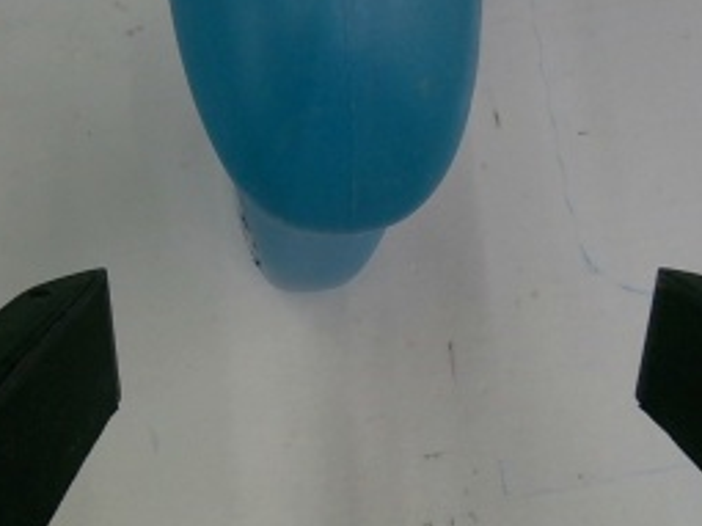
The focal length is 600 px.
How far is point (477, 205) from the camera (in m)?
0.257
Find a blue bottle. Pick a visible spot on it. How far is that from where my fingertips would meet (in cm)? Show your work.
Where the fingertips would meet: at (371, 296), depth ≈ 11.2 cm
Blue bottle: at (326, 17), depth ≈ 8.8 cm
Ahead = object depth - fingertip depth = 8.8 - 11.2 = -2.4 cm
Right of the fingertips ≈ -0.8 cm
Down from the fingertips ≈ -4.2 cm
Distance = sqrt(ahead^2 + right^2 + down^2) = sqrt((-2.4)^2 + (-0.8)^2 + (-4.2)^2) = 4.9 cm
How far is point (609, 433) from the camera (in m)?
0.246
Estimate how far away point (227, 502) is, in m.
0.234
